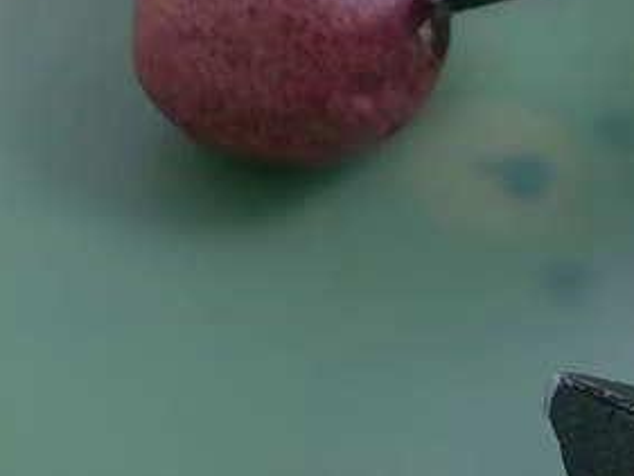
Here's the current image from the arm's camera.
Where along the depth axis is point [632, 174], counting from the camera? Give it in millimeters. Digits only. 211
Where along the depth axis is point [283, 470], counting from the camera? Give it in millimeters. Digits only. 145
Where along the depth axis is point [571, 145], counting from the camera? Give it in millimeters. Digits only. 214
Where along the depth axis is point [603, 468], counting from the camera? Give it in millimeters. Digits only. 94
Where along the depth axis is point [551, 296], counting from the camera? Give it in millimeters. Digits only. 182
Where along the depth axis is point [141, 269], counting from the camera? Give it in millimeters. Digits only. 172
